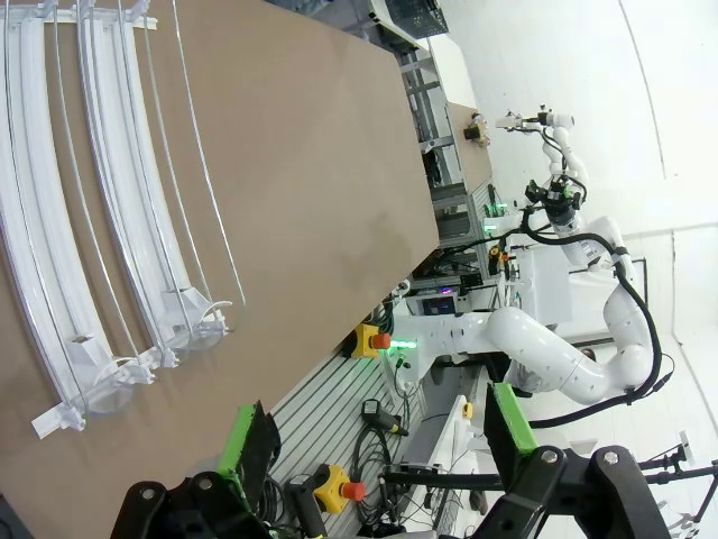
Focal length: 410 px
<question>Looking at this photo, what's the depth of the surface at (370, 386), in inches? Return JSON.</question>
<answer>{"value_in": 40.1}</answer>
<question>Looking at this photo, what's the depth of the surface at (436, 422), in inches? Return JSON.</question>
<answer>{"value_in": 51.8}</answer>
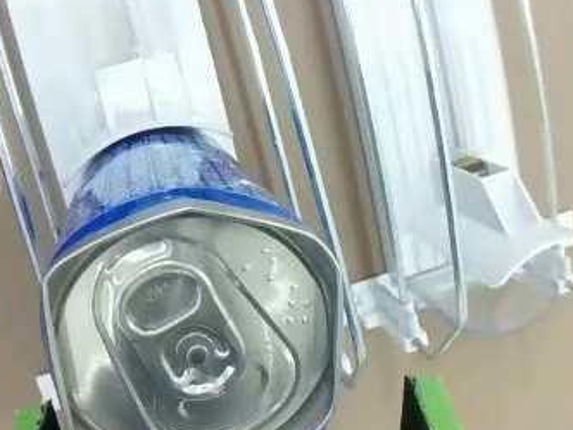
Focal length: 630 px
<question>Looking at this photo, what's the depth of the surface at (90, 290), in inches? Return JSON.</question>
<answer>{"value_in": 3.6}</answer>
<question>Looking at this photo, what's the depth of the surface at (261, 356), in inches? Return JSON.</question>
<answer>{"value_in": 4.0}</answer>
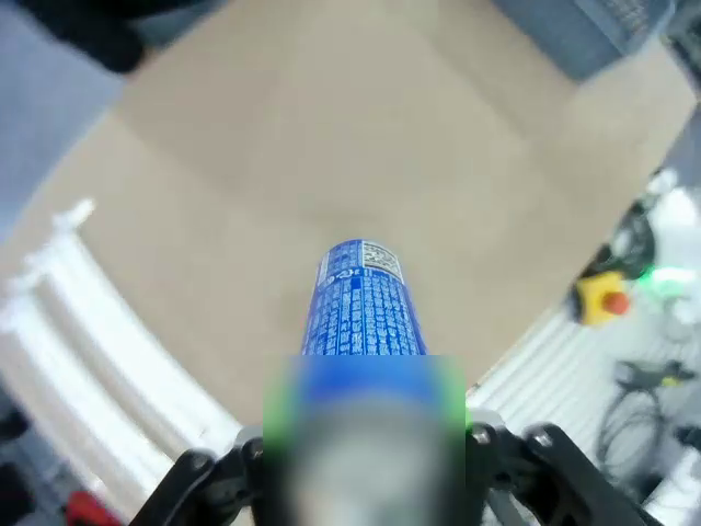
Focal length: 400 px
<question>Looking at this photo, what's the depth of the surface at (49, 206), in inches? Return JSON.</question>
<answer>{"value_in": 16.6}</answer>
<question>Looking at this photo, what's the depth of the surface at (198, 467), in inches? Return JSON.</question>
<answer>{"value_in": 3.8}</answer>
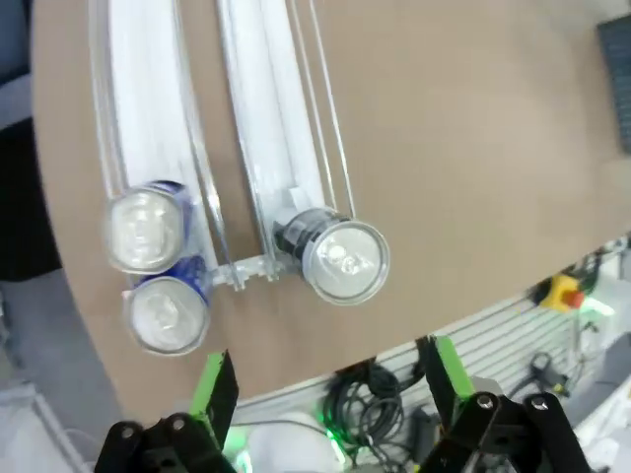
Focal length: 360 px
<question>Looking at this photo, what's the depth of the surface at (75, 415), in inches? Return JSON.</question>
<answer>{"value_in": 44.2}</answer>
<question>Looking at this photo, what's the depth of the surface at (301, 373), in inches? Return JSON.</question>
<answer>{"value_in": 15.3}</answer>
